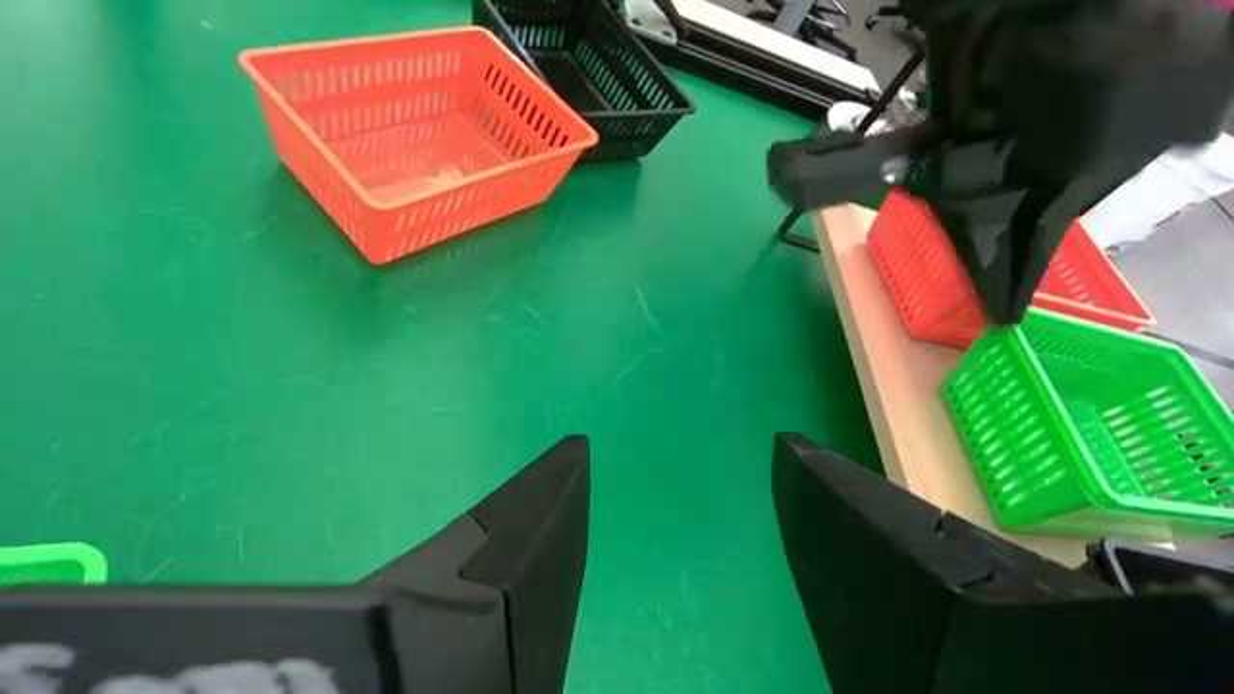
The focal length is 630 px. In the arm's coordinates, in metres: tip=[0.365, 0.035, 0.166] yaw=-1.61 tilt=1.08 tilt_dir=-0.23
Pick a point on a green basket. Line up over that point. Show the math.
Green basket: pixel (1125, 473)
Where the gripper would land: (497, 672)
Offset right in the image: about 0.341 m
Offset up in the image: about 0.117 m
Image right, in the arm's axes = (cos(yaw), sin(yaw)) = (cos(-1.61), sin(-1.61)) = (-0.039, -0.999)
Image up, in the arm's axes = (-sin(yaw), cos(yaw)) = (0.999, -0.039)
Move = offset right * image right + offset up * image up = 0.341 * (-0.039, -0.999) + 0.117 * (0.999, -0.039) = (0.104, -0.345) m
New position = tip + move = (0.365, 0.035) + (0.104, -0.345) = (0.469, -0.310) m
Distance to move = sqrt(0.104^2 + (-0.345)^2) = 0.360 m
Lined up before the move (within 0.02 m)? 0.360 >= 0.02, so no
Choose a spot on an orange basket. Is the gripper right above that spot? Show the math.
Orange basket: pixel (430, 141)
Where the gripper would land: (497, 672)
Offset right in the image: about -0.079 m
Offset up in the image: about 0.291 m
Image right, in the arm's axes = (cos(yaw), sin(yaw)) = (cos(-1.61), sin(-1.61)) = (-0.039, -0.999)
Image up, in the arm's axes = (-sin(yaw), cos(yaw)) = (0.999, -0.039)
Move = offset right * image right + offset up * image up = -0.079 * (-0.039, -0.999) + 0.291 * (0.999, -0.039) = (0.294, 0.068) m
New position = tip + move = (0.365, 0.035) + (0.294, 0.068) = (0.659, 0.103) m
Distance to move = sqrt(0.294^2 + 0.068^2) = 0.302 m
Lined up (within 0.02 m)? 0.302 >= 0.02, so no
